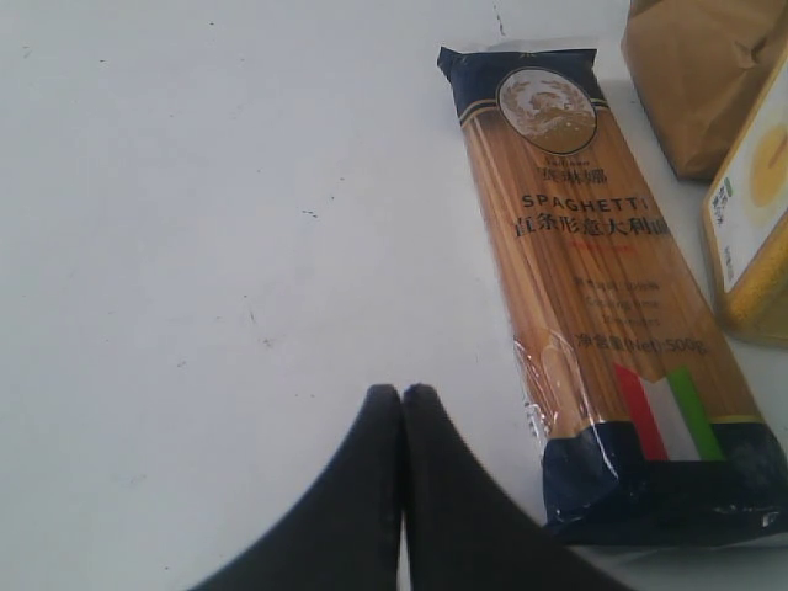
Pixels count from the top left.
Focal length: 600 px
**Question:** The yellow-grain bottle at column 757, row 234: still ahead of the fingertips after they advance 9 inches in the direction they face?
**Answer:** no

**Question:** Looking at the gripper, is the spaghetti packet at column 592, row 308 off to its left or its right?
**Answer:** right

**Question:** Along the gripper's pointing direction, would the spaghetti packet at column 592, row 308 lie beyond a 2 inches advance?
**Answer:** yes

